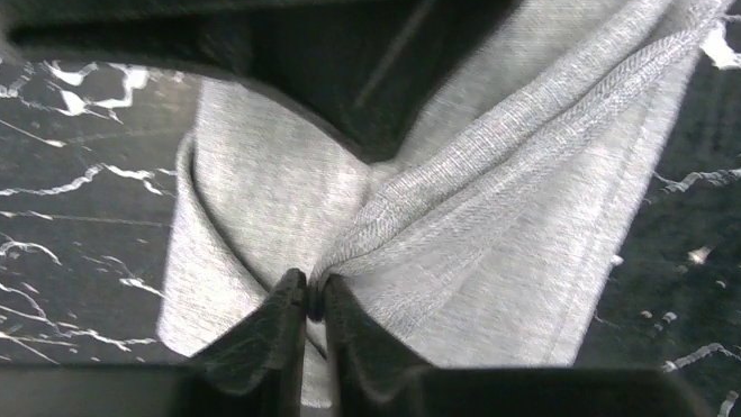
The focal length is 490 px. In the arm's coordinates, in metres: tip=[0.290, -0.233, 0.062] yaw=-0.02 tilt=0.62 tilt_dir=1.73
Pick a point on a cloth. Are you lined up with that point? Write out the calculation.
Cloth: at (468, 230)
Going straight down, the gripper lands at: (324, 252)
Gap right in the picture ≈ 0.050 m
Gap up in the picture ≈ 0.010 m
Picture right, in the arm's axes = (cos(yaw), sin(yaw)) = (cos(-0.02), sin(-0.02)) = (1.000, -0.020)
Picture up, in the arm's axes = (-sin(yaw), cos(yaw)) = (0.020, 1.000)
Move = gap right × picture right + gap up × picture up = 0.050 × (1.000, -0.020) + 0.010 × (0.020, 1.000) = (0.050, 0.009) m
New position = tip + move = (0.290, -0.233) + (0.050, 0.009) = (0.340, -0.224) m
Length of the move = √(0.050² + 0.009²) = 0.051 m
Lined up (within 0.02 m)? 0.051 ≥ 0.02, so no
